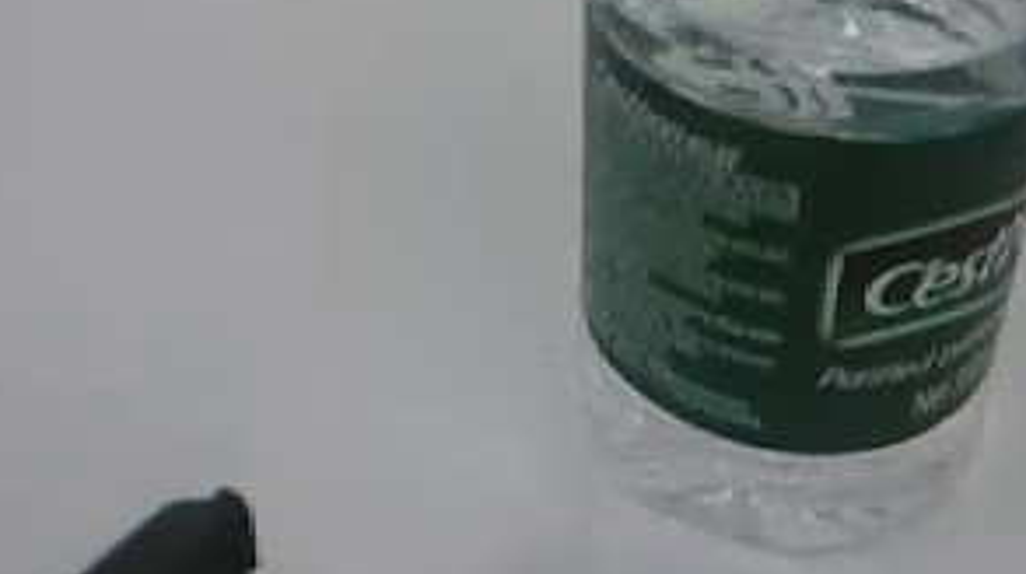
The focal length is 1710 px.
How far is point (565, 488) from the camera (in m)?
0.248
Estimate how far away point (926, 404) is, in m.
0.222
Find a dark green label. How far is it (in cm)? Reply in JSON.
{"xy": [793, 288], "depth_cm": 20.3}
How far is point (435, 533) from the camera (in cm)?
24.1
